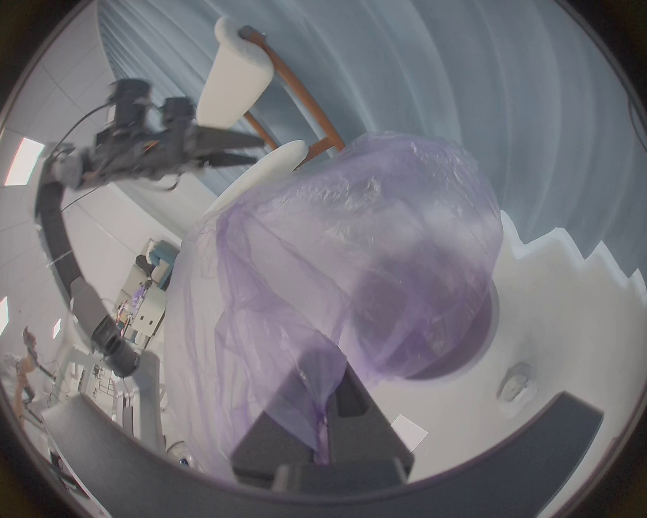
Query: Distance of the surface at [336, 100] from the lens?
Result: 39.4 cm.
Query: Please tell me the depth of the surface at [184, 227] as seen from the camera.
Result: 252.5 cm.
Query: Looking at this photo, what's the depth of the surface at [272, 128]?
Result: 54.3 cm.
